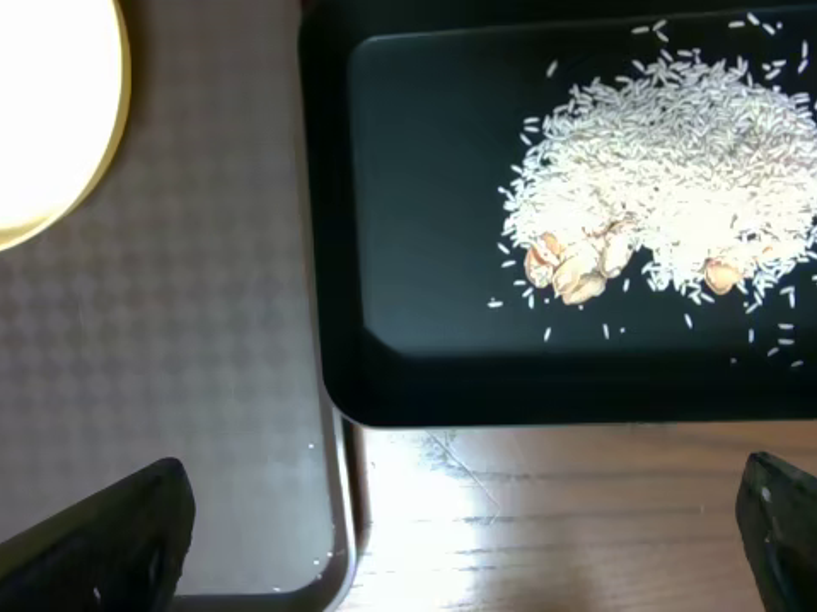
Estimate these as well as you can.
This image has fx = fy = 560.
I need the offset from my fingertips to the black tray located at (427, 82) along my own left/right, up/down and forward/back axes. Answer in a sentence.

Using the gripper's own axes, the move from the fingertips to the black tray located at (427, 82) is 1.4 cm left, 5.8 cm up and 20.6 cm forward.

To aim at the yellow plate located at (21, 58), where should the TCP go, across and up or down? Answer in a sentence.

Getting the TCP in line with the yellow plate located at (21, 58) takes 21.4 cm left and 6.9 cm up.

How much more forward travel do the fingers need to be level with the yellow plate located at (21, 58)? Answer in a sentence.

The forward offset of the yellow plate located at (21, 58) from the gripper's fingertips along the gripper's axis is 22.1 cm.

